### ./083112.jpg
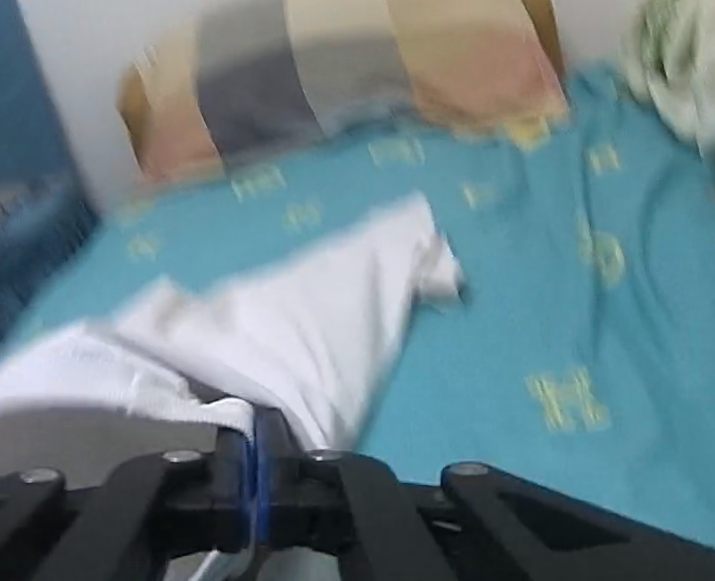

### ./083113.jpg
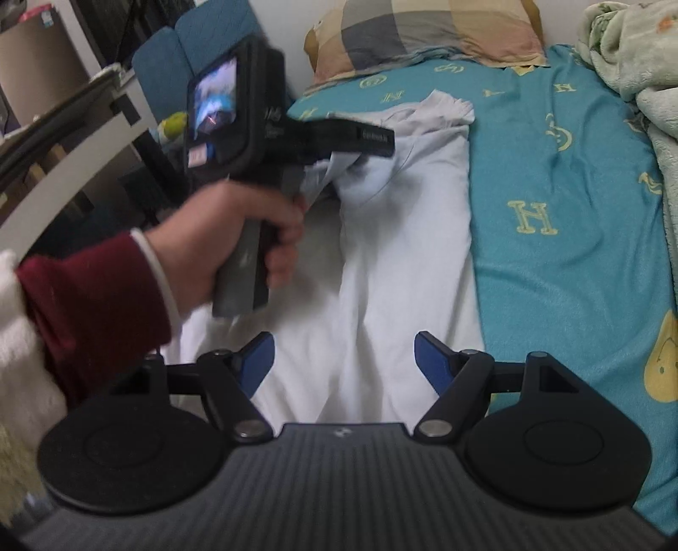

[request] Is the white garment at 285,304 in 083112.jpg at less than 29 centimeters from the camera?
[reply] No.
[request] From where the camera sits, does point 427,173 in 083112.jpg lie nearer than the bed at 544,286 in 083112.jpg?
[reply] No.
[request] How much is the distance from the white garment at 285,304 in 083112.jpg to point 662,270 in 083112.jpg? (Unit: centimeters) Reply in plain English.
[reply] 31.1 centimeters
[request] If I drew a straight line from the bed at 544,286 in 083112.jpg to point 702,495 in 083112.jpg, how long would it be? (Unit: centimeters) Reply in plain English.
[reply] Close to 25.0 centimeters.
